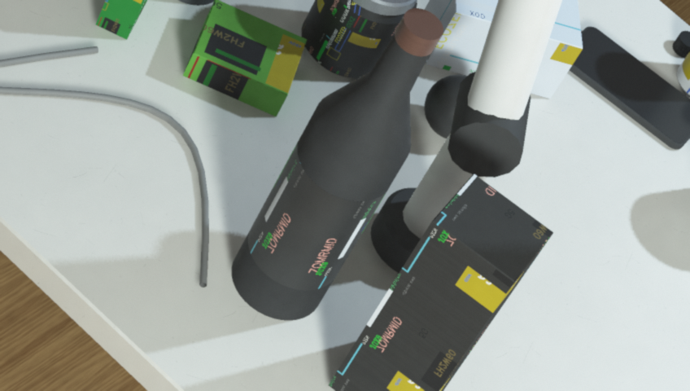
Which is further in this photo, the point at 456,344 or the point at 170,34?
the point at 170,34

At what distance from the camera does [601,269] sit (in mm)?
1916

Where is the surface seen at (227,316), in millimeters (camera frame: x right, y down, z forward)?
(-91, 93, 1728)

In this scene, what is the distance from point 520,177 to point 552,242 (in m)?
0.071

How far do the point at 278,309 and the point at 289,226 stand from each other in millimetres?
88

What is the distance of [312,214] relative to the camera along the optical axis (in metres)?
1.657

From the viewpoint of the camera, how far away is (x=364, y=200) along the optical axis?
1646 mm

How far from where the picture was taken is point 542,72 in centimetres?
200.6

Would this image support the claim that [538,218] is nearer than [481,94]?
No

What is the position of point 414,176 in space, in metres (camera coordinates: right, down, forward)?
(0.059, -0.016, 1.903)

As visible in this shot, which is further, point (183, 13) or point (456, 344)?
point (183, 13)

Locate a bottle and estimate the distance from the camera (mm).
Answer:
(334, 180), 1628 mm

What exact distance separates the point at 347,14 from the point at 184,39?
14.1cm

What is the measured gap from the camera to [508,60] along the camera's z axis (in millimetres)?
1662

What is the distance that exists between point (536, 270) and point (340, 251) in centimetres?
25.4

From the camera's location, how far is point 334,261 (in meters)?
1.701

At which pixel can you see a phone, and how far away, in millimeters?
(633, 88), 2073 millimeters

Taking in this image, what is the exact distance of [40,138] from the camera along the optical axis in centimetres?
177.4

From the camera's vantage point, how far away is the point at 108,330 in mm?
1687
